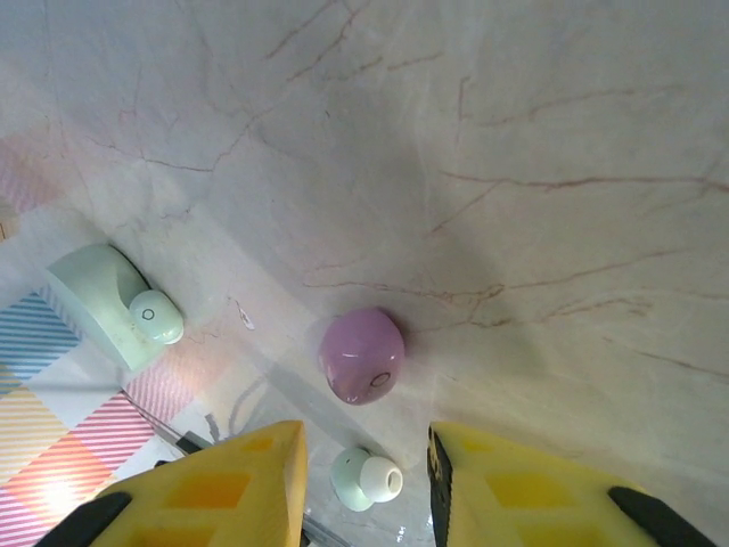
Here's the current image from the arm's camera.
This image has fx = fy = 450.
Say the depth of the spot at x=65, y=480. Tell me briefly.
The distance from the camera to the spot at x=65, y=480 is 584 mm.

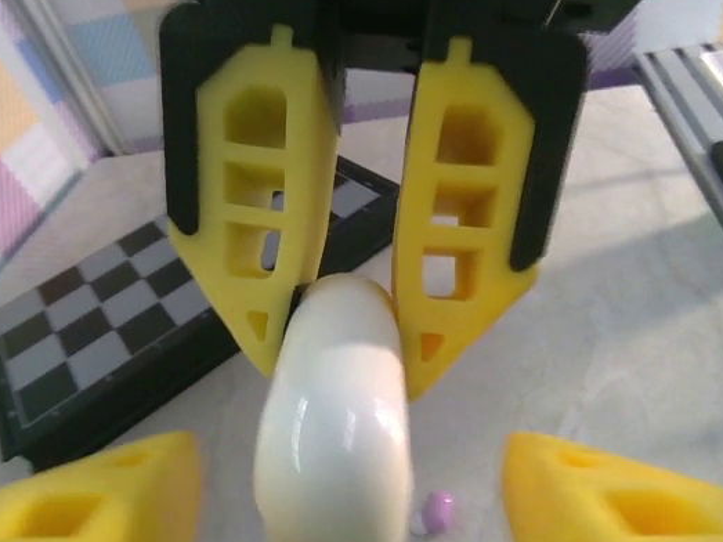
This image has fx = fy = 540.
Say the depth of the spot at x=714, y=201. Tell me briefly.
The distance from the camera to the spot at x=714, y=201 is 441 mm.

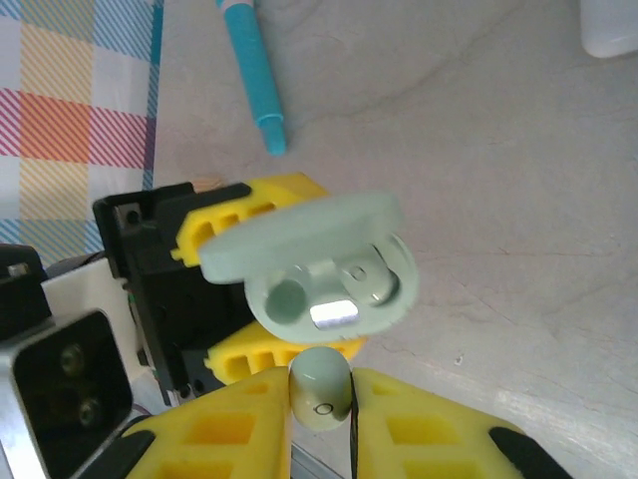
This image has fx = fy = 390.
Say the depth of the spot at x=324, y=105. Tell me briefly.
The distance from the camera to the spot at x=324, y=105 is 386 mm.

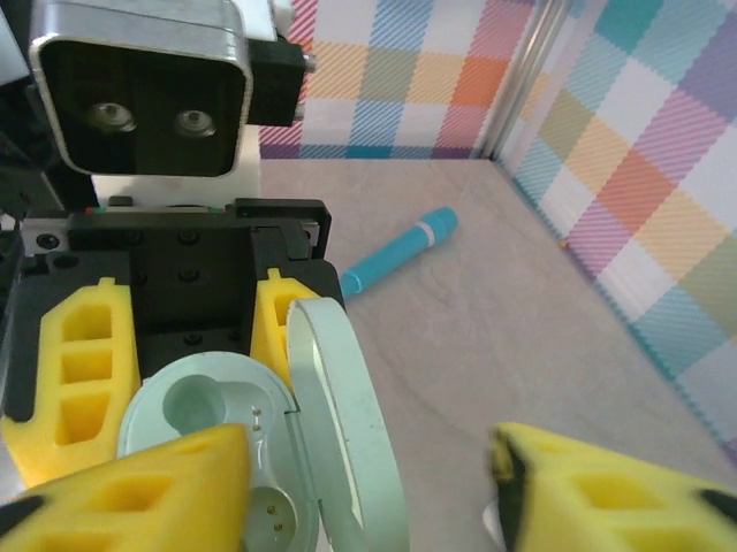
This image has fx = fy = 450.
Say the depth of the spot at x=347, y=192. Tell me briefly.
The distance from the camera to the spot at x=347, y=192 is 695 mm.

